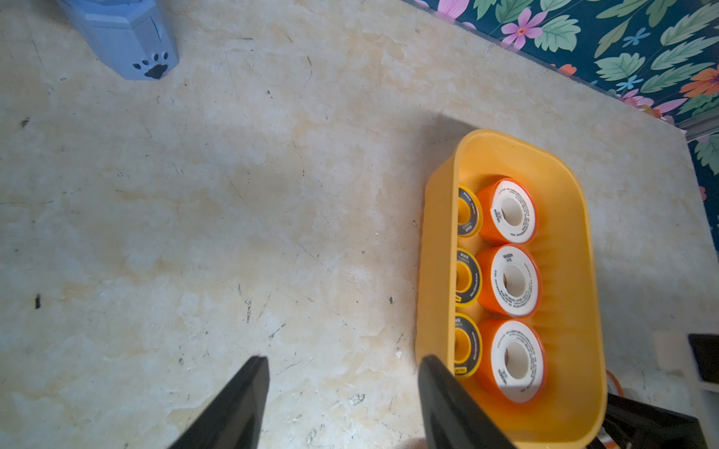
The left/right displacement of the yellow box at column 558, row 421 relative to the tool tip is 176 millimetres right.
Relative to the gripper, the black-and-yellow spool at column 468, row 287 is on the right.
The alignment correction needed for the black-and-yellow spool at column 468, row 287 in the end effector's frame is 118 millimetres right and 74 millimetres down.
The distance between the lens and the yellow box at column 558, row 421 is 210 millimetres.
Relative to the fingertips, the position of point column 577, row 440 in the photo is lower.
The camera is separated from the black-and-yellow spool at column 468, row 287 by 247 millimetres.
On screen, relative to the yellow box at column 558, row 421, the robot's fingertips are higher.
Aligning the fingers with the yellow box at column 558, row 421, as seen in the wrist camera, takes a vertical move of 144 millimetres down.
